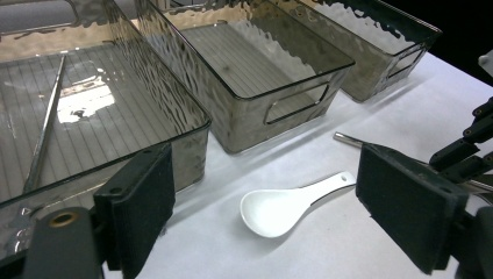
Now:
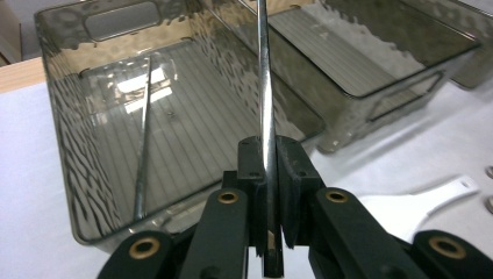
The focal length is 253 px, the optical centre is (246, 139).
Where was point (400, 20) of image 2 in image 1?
[302, 39]
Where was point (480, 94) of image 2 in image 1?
[368, 106]
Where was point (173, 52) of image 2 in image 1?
[92, 54]
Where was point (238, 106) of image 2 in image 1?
[153, 108]
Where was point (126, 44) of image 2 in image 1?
[37, 42]
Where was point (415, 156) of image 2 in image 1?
[310, 156]
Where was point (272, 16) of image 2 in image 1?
[199, 28]
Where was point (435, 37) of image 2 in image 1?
[326, 55]
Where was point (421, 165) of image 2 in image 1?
[314, 164]
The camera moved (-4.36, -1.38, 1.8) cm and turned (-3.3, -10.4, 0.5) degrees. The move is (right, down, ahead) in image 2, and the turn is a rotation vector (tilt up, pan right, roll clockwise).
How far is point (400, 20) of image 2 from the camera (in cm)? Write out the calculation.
Same point in image 1: (302, 39)
Lens distortion: small
With the camera's turn undone = (302, 39) rotated by (3.3, 10.4, -0.5) degrees = (354, 14)
Parallax in x = 354 - 400 = -46 px
Pixels from centre = 354 - 246 = 108 px
Depth = (focal length * move right - pixels from centre * move ahead) / parallax = (253 * (-4.36) - 108 * 1.8) / (-46) = (-1103.08 - 194.4) / (-46) = -1297.48 / (-46) = 28.2 cm
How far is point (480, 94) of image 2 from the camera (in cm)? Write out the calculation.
Same point in image 1: (368, 106)
Lens distortion: small
With the camera's turn undone = (368, 106) rotated by (3.3, 10.4, -0.5) degrees = (432, 85)
Parallax in x = 432 - 480 = -48 px
Pixels from centre = 432 - 246 = 186 px
Depth = (focal length * move right - pixels from centre * move ahead) / parallax = (253 * (-4.36) - 186 * 1.8) / (-48) = (-1103.08 - 334.8) / (-48) = -1437.88 / (-48) = 30.0 cm
